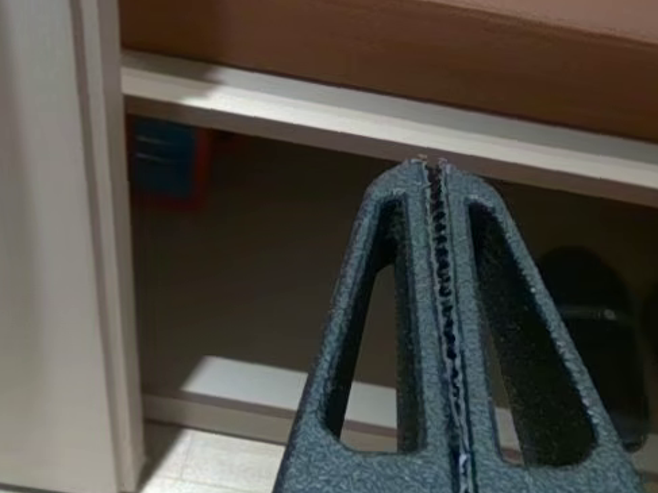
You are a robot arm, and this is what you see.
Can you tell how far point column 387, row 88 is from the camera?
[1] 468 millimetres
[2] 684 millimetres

[2]

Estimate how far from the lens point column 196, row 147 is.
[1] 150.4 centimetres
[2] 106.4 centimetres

[2]

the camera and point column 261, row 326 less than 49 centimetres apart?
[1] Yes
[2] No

[2]

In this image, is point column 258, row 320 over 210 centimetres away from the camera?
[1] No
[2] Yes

[1]

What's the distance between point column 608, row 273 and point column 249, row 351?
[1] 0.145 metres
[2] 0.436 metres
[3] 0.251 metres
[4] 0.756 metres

[2]

